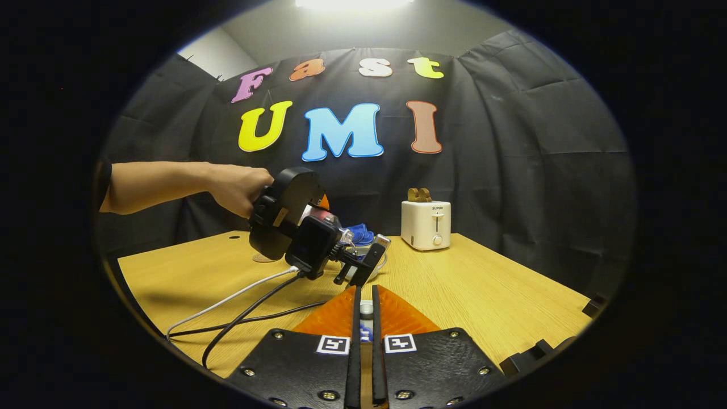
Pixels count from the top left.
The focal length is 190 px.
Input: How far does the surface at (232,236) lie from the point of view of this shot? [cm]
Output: Approximately 72.8 cm.
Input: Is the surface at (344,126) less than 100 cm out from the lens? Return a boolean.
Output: true
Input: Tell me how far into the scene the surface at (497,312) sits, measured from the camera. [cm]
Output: Its depth is about 16.9 cm.
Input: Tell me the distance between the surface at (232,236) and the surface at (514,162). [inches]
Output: ~52.9 in
